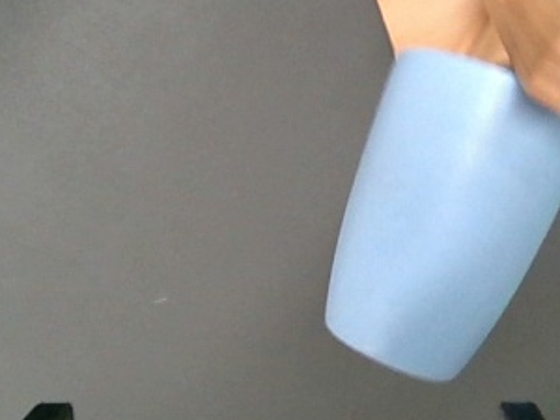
Do you know how wide the light-blue cup is?
Options: 7.1 centimetres | 4.5 centimetres | 2.8 centimetres
7.1 centimetres

The light-blue cup: how long?
Options: 6.0 centimetres | 3.3 centimetres | 11.0 centimetres
11.0 centimetres

